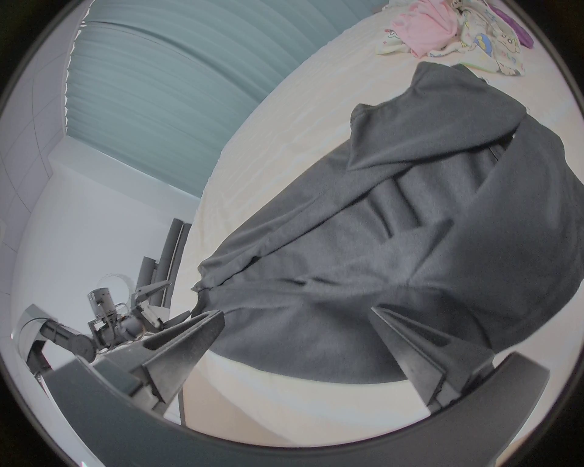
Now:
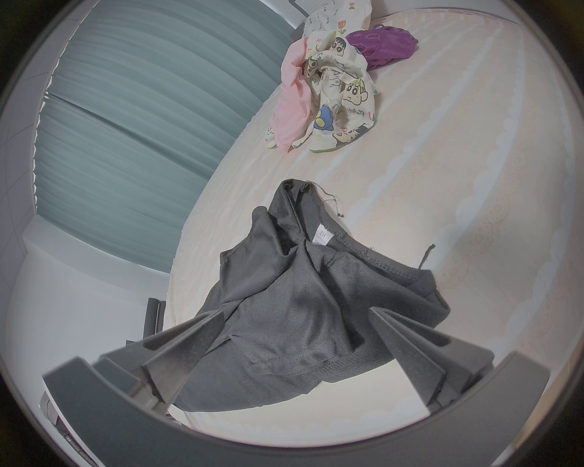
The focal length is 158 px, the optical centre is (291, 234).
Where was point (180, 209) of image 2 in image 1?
[222, 132]
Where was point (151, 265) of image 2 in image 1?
[182, 187]
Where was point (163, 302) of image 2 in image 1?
[188, 224]
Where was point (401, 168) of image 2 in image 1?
out of view
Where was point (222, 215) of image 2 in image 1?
[299, 114]
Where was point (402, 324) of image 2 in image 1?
on the gripper
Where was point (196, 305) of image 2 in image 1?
[245, 212]
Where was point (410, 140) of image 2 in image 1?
out of view
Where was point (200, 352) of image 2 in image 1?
on the gripper
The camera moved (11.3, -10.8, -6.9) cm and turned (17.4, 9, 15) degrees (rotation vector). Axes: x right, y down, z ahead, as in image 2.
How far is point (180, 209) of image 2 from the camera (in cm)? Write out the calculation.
Match in image 1: (222, 132)
Lens distortion: too large to triangulate
Depth by eye: about 154.3 cm
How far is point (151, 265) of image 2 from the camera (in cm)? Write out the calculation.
Match in image 1: (182, 187)
Lens distortion: too large to triangulate
Depth by eye: about 185.3 cm
